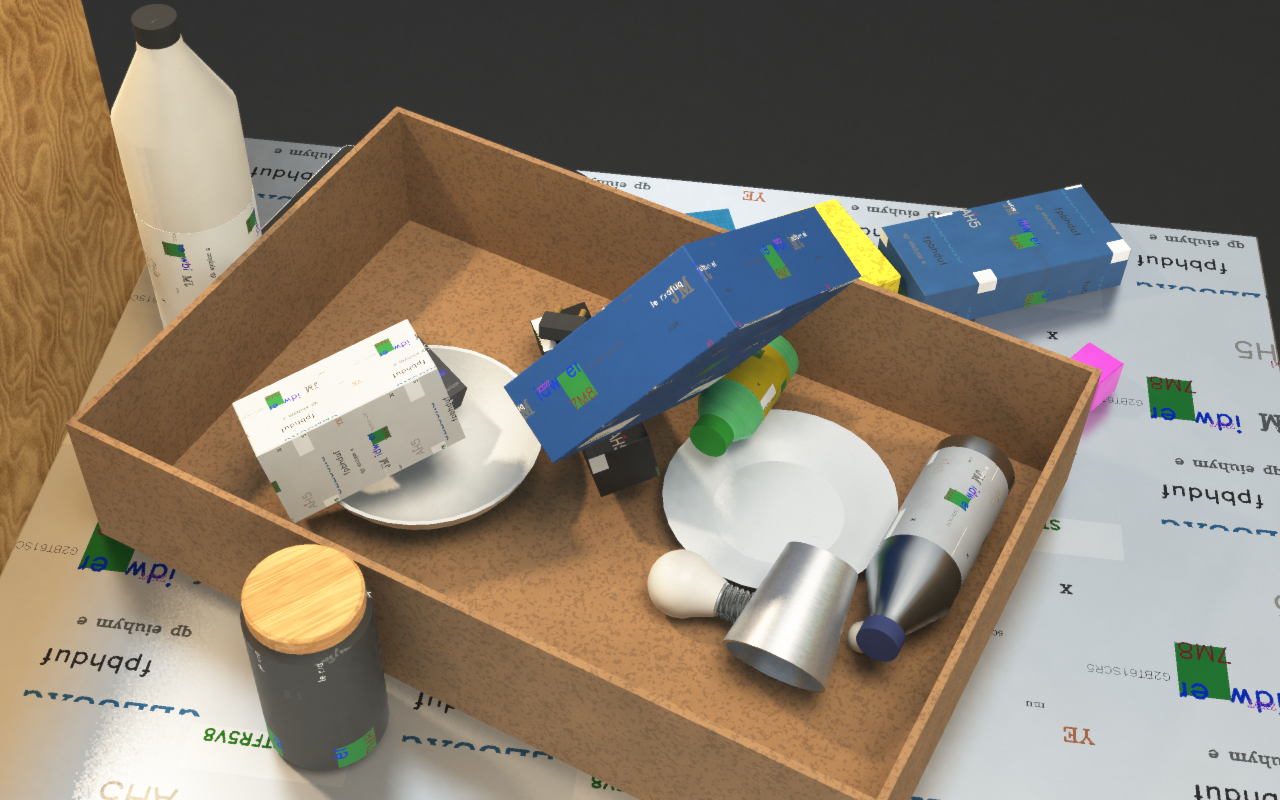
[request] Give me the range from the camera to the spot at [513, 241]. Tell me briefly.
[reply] Roughly 1.44 meters.
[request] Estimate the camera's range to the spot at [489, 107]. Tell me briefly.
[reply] Estimated at 2.93 meters.
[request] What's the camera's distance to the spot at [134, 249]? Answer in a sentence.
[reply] It's roughly 1.68 meters from the lens.
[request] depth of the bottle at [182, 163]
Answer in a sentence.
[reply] I'd say 1.20 meters.
